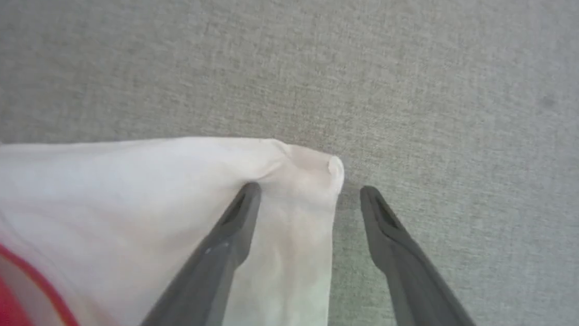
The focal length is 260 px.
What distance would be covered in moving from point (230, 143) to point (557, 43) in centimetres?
18.3

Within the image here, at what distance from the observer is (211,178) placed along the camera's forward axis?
0.092 meters

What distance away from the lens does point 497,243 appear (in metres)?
0.114

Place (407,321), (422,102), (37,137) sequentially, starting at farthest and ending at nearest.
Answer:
(422,102), (37,137), (407,321)

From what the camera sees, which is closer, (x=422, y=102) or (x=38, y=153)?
(x=38, y=153)

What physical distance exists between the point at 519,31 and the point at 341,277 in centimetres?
15.3

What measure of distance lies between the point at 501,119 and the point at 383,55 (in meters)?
0.068

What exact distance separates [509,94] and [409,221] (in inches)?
3.28

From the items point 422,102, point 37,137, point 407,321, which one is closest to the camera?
point 407,321

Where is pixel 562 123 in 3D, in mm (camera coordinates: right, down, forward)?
(147, -21, 126)

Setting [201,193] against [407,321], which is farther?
[201,193]

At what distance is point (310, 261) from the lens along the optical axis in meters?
0.097

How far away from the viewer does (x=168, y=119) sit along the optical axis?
0.090 meters

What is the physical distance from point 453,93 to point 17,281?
0.180 meters

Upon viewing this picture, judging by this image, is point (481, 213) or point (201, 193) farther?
point (481, 213)

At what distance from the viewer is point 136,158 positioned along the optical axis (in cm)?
8.8

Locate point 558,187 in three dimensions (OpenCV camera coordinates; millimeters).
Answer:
(141, 13, 123)

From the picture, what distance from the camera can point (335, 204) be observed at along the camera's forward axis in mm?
97

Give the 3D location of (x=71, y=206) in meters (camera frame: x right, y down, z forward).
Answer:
(-0.071, 0.014, 0.083)

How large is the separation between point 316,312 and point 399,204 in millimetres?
54

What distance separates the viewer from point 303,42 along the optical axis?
0.329 ft

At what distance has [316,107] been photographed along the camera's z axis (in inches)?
3.92

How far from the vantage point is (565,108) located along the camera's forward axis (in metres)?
0.127
